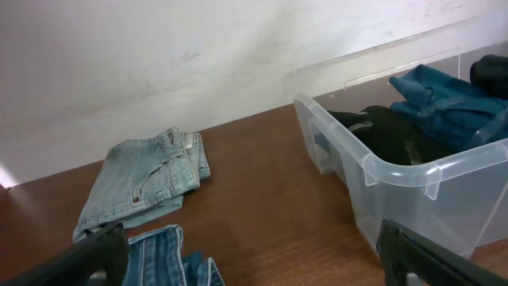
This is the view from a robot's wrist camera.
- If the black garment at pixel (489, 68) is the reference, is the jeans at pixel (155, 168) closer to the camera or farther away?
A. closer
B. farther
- B.
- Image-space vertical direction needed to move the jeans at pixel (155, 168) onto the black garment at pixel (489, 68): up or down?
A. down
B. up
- B.
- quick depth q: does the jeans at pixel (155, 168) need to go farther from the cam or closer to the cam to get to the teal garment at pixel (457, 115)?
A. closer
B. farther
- A.
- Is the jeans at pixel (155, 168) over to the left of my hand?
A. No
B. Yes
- B.
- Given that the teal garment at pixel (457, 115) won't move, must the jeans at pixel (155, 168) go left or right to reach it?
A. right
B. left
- A.
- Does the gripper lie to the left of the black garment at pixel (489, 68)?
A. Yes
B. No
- A.
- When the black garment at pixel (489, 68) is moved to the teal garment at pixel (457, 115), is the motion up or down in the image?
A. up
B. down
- B.
